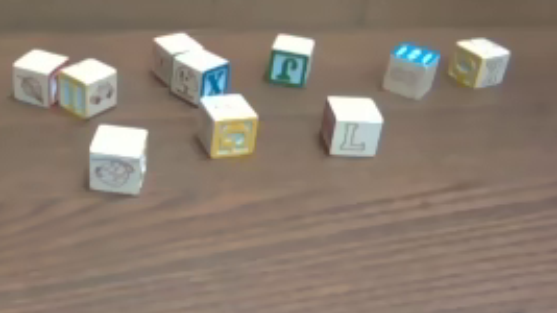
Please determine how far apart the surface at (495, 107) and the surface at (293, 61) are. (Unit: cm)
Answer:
around 16.1 cm
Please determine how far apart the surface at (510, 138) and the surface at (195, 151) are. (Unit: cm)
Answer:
around 23.0 cm
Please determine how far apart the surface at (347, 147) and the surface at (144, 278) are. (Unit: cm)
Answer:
around 18.1 cm
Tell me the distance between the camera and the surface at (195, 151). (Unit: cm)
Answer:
around 45.0 cm
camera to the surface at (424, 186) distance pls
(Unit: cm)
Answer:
around 45.9 cm
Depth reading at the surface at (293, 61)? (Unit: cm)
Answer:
around 53.4 cm
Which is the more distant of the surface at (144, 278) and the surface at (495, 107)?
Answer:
the surface at (495, 107)
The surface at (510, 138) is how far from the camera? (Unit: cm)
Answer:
around 53.0 cm
